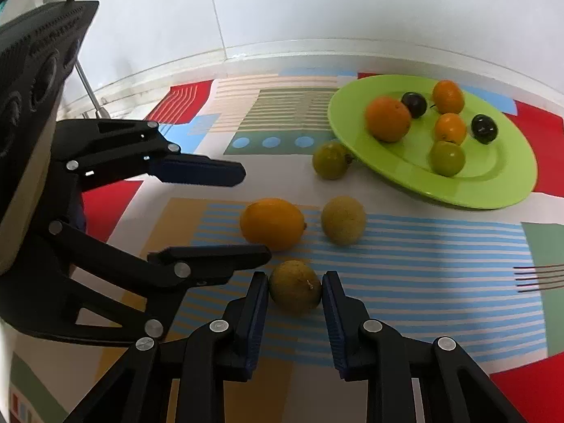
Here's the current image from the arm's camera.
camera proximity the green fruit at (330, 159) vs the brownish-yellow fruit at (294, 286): the brownish-yellow fruit
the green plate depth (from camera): 15 cm
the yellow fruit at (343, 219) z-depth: 14 cm
